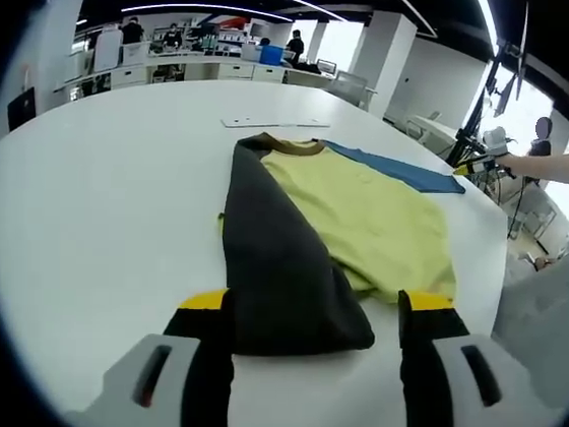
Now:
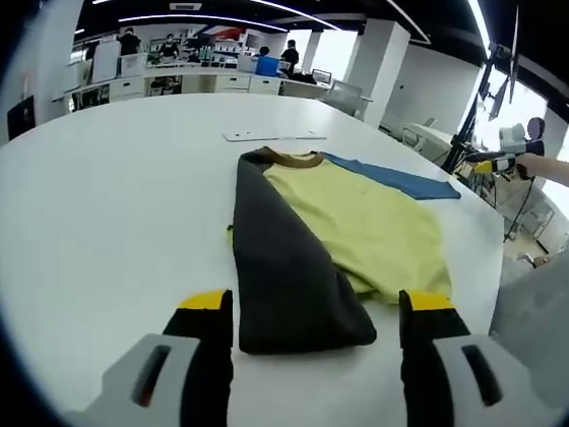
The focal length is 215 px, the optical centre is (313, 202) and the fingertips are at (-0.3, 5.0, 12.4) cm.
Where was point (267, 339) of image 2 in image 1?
[262, 338]
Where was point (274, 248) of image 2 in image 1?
[267, 238]
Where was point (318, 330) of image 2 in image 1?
[314, 330]
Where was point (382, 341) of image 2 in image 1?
[381, 342]
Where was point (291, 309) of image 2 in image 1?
[283, 306]
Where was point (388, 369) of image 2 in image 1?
[387, 370]
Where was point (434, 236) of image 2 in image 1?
[438, 230]
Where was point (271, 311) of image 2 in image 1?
[263, 308]
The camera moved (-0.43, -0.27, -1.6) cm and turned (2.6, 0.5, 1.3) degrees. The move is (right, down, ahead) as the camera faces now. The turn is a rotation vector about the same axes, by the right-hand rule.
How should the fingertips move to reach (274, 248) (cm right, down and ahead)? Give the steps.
Same point in image 1: (267, 238)
Lens distortion: small
Corrected for the turn = (267, 238) rotated by (-2.6, -0.5, -1.3) degrees = (266, 249)
Parallax in x = 266 - 274 = -8 px, too small to triangulate
Estimated depth: about 19.7 cm
Right of the camera = (x - centre x) * depth / focal length = (274 - 313) * 19.7 / 215 = -3.6 cm
Down from the camera = (y - centre y) * depth / focal length = (248 - 202) * 19.7 / 215 = 4.2 cm
Offset = (right, down, depth) - fingertips = (-3.6, 4.2, 19.7) - (-0.3, 5.0, 12.4) = (-3.3, -0.8, 7.3) cm
If I closed now, would that point be between the fingertips? no
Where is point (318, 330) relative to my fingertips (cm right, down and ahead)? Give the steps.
Same point in image 1: (314, 330)
Lens distortion: too large to triangulate
Estimated depth: about 13.6 cm
Right of the camera: about 0.4 cm
Down from the camera: about 9.3 cm
Offset = (right, down, depth) - fingertips = (0.4, 9.3, 13.6) - (-0.3, 5.0, 12.4) = (0.7, 4.3, 1.2) cm
If I closed now, would that point be between the fingertips? no
